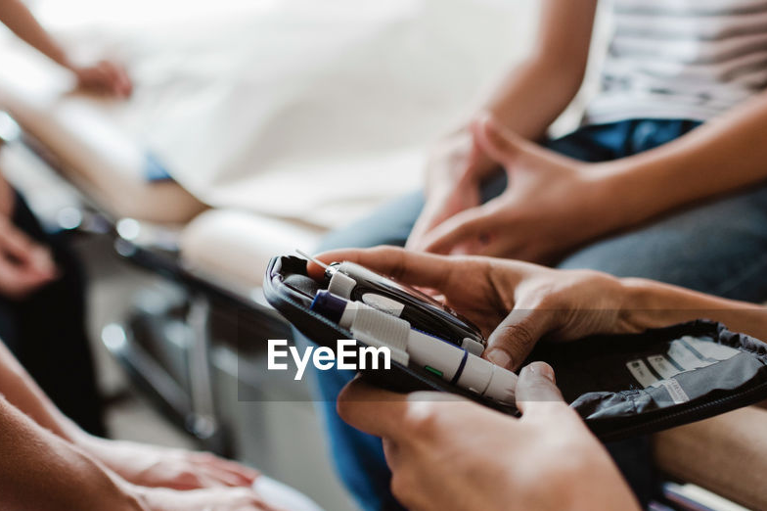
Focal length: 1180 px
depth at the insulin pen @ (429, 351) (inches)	18.7
